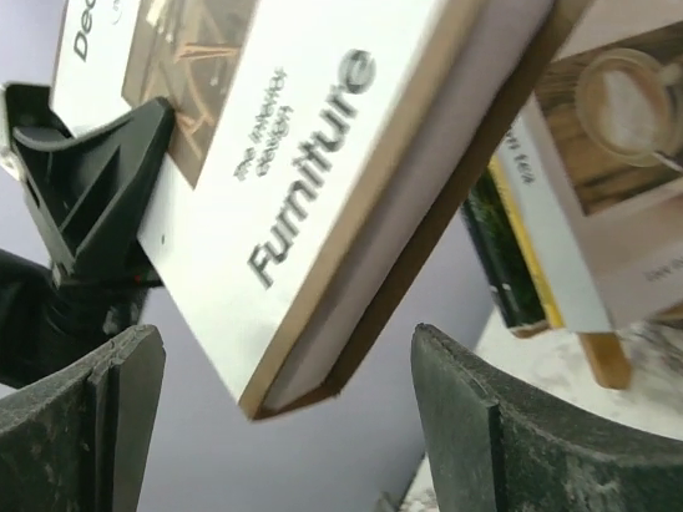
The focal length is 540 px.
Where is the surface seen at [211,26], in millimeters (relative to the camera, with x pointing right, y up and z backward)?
(-44, 77, -180)

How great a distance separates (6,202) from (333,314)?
0.686 metres

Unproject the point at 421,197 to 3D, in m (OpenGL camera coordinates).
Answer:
(0.021, 0.015, -0.143)

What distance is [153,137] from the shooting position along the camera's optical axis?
201 mm

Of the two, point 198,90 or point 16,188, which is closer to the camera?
point 198,90

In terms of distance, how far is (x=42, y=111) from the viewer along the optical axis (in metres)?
0.299

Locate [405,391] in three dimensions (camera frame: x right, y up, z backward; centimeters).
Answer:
(9.1, -19.5, -77.8)

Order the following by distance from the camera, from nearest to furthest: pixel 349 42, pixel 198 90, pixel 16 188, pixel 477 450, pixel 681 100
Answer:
pixel 477 450
pixel 349 42
pixel 198 90
pixel 681 100
pixel 16 188

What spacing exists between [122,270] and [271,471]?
58.7cm

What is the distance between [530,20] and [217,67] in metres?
0.100

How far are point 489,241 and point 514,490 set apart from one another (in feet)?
1.127

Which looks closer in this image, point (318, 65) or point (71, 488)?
point (71, 488)

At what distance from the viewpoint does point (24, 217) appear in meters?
0.683

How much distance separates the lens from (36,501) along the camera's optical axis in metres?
0.076

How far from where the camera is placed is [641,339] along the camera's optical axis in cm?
48.0

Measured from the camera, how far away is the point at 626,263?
324mm

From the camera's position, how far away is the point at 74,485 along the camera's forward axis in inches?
3.51

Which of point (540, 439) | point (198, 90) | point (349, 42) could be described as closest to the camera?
point (540, 439)

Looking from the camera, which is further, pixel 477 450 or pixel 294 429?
pixel 294 429

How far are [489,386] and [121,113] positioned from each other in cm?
20.1

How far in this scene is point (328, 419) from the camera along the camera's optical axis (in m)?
0.758

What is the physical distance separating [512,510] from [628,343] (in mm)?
473

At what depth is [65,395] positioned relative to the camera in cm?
9.0
